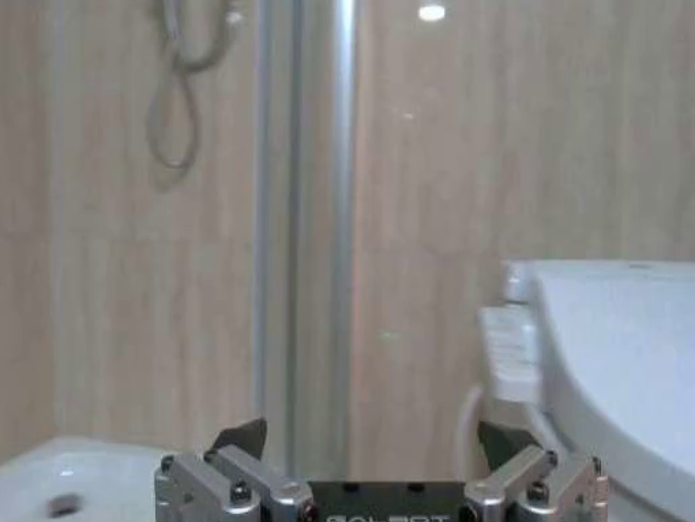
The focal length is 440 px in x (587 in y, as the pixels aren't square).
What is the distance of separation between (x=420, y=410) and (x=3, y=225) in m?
1.114

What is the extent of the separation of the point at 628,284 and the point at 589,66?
0.478 meters

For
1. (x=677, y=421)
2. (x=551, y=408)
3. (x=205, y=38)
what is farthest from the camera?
(x=205, y=38)

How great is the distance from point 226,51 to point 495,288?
830mm

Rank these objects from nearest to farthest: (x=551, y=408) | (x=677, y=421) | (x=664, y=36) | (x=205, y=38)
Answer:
(x=677, y=421) < (x=551, y=408) < (x=664, y=36) < (x=205, y=38)

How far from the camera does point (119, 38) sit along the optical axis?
1226 millimetres

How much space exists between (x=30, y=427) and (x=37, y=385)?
0.282 feet

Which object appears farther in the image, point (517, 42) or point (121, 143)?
point (121, 143)

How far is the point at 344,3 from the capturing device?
43.80 inches

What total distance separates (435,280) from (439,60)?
0.403 m

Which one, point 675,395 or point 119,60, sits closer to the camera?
point 675,395

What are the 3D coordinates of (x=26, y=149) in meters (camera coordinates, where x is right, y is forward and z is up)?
(-0.851, 1.175, 0.221)

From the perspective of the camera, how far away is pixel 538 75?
105.8 centimetres

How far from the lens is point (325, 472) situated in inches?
43.81

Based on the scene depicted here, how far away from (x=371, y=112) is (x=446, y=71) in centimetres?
19.6

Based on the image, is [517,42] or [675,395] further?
[517,42]

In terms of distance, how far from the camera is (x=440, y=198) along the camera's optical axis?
1098 mm

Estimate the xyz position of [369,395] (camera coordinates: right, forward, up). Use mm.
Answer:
(57, 1133, -263)

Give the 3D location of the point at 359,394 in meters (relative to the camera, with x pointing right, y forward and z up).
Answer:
(0.029, 1.140, -0.262)

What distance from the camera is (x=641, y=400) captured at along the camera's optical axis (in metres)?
0.527

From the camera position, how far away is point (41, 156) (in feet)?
4.002

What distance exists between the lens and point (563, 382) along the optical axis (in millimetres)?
603

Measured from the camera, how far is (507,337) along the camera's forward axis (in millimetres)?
744
